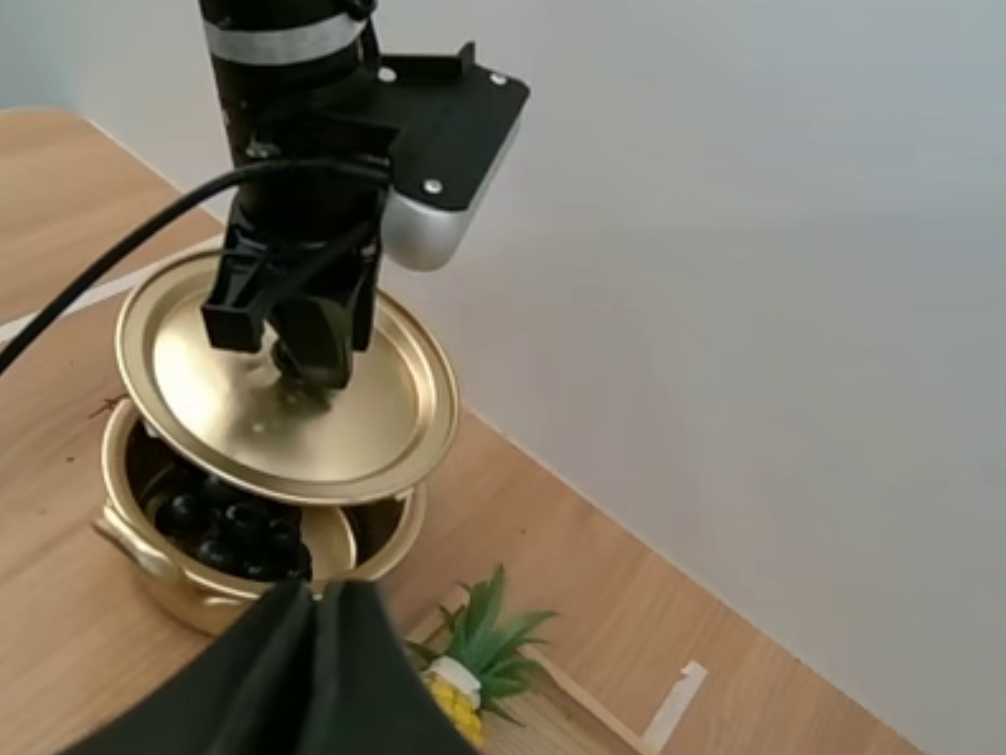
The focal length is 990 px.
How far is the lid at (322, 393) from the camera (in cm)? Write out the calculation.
Actual span ~ 16.8 cm
Edge pixels: (114, 329), (454, 434)
Span in pixels = sqrt((454 - 114)**2 + (434 - 329)**2) = 356 px
Depth = focal length * actual span / span in pixels = 990 * 16.8 / 356 = 46.7 cm
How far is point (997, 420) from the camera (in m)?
0.487
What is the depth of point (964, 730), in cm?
56.2
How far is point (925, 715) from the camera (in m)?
0.572
